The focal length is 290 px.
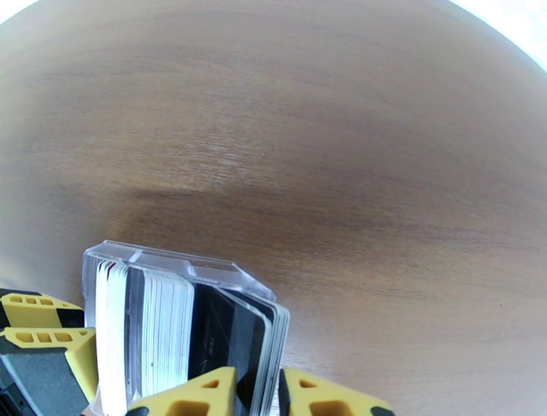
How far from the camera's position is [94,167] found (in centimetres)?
17.3

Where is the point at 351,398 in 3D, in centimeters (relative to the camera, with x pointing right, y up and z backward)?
(2.3, -4.7, -6.6)

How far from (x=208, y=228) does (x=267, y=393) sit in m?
0.107

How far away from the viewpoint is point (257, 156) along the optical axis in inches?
6.83

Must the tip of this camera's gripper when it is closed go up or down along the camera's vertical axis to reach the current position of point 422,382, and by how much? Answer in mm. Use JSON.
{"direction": "down", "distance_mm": 71}

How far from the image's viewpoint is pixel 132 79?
0.572ft

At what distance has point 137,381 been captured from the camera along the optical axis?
0.106 m

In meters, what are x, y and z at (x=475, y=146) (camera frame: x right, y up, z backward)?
(0.164, 0.063, -0.175)

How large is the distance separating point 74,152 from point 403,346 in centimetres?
27.7

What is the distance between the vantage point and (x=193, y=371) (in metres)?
0.107

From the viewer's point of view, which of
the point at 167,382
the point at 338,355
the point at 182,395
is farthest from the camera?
the point at 338,355

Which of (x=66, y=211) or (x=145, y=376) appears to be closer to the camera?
(x=145, y=376)

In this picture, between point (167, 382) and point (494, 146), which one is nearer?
point (167, 382)

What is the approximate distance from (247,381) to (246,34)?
0.700ft

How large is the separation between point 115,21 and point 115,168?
5.89 inches

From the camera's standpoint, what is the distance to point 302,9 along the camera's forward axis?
17.6cm

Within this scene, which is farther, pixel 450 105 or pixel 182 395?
pixel 450 105

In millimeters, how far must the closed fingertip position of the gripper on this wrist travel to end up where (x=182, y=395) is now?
35

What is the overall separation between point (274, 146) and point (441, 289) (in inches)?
5.93

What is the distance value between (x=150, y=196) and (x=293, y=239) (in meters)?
0.094

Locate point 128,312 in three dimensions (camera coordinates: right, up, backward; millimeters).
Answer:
(-61, -37, -109)

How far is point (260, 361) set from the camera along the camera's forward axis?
9.1cm

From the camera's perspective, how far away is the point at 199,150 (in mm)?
173

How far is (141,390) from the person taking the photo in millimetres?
105

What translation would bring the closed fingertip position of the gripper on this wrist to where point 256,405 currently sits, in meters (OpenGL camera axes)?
(-0.007, -0.018, -0.002)

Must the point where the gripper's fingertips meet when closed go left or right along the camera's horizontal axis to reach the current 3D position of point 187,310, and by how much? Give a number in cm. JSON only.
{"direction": "left", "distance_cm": 3.4}

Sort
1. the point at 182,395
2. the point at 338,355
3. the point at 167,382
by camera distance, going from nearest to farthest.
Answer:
the point at 182,395 < the point at 167,382 < the point at 338,355
